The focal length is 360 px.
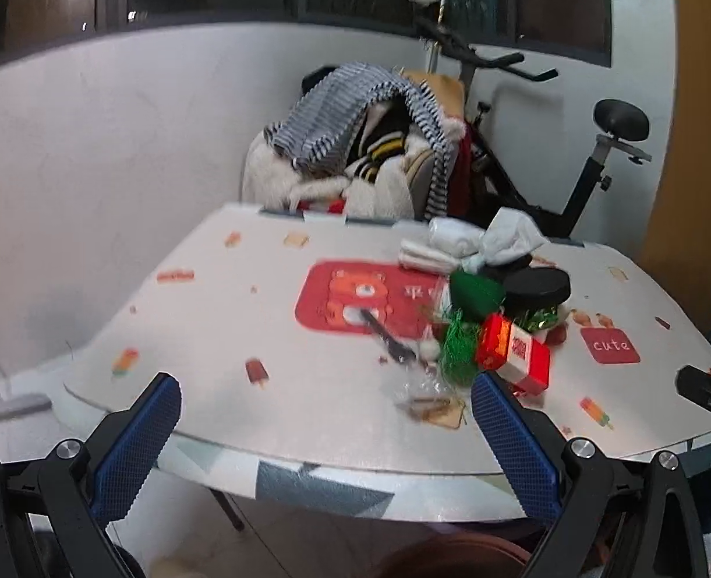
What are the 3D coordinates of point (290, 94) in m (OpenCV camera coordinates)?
(-0.218, -0.686, 1.118)

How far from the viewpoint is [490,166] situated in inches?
47.82

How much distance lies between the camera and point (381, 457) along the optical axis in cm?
29.5

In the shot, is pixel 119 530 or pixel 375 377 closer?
pixel 375 377

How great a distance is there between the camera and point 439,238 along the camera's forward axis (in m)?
0.572

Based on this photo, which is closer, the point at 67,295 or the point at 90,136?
the point at 90,136

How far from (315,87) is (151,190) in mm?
608

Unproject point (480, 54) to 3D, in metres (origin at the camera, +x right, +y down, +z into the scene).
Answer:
(0.584, -1.022, 1.275)

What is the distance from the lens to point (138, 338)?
39.0cm

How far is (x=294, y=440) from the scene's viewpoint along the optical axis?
1.001ft

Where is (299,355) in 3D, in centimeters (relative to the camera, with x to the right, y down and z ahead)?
(-6.3, 7.5, 39.8)

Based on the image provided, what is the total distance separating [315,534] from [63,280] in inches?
40.55

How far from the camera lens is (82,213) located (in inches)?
32.46

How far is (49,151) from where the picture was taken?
0.673 meters

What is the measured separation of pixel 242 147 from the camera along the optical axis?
3.601ft

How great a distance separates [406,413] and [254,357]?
0.178 m

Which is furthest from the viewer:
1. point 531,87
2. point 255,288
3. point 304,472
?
point 531,87

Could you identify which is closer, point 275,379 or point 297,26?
point 275,379

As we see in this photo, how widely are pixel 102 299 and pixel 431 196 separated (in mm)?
1084

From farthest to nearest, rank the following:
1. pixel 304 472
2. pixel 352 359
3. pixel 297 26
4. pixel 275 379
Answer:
pixel 297 26 → pixel 352 359 → pixel 275 379 → pixel 304 472

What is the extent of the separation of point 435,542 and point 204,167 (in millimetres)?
1147

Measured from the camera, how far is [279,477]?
274 millimetres

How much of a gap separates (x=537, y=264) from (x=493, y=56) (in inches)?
46.31
